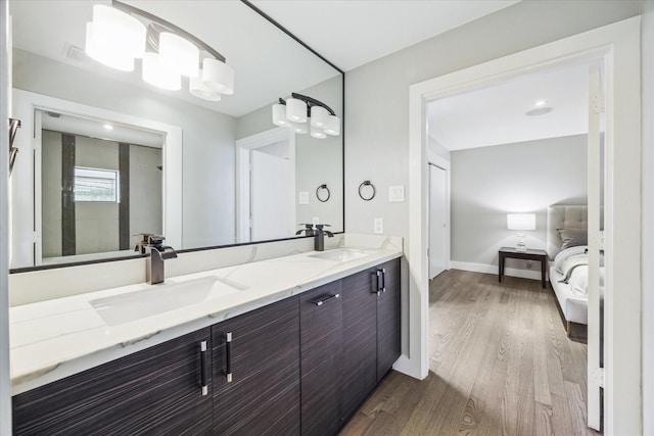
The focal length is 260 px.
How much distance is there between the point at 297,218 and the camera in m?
1.94

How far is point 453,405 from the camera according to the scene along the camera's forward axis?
159 cm

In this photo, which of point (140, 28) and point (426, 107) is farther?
point (426, 107)

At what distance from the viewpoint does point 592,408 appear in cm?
142

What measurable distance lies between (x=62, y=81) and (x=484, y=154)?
5.65 meters

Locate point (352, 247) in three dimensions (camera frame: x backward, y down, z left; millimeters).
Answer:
(-2096, 239, -202)

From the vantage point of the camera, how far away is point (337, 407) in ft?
4.14

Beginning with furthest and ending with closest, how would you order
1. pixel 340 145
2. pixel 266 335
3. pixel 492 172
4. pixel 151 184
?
pixel 492 172 → pixel 340 145 → pixel 151 184 → pixel 266 335

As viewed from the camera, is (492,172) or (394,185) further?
(492,172)

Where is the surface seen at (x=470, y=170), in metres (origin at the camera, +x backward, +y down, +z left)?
(-5.07, -0.94, -2.80)

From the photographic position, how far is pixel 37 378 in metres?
0.49

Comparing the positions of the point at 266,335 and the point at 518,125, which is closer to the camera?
the point at 266,335

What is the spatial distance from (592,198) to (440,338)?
1653 millimetres

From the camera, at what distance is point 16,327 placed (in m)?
0.66

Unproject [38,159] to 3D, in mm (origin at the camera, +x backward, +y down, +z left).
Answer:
(-894, -201, 995)

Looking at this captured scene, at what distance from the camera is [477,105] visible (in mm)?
2984

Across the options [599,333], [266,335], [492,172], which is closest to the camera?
[266,335]

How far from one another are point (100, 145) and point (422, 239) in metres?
1.81

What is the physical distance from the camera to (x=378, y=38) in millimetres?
1783

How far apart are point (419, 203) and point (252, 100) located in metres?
1.28

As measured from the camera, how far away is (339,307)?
1.28 metres

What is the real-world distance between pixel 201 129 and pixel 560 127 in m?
4.78

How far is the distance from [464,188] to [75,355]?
571 centimetres
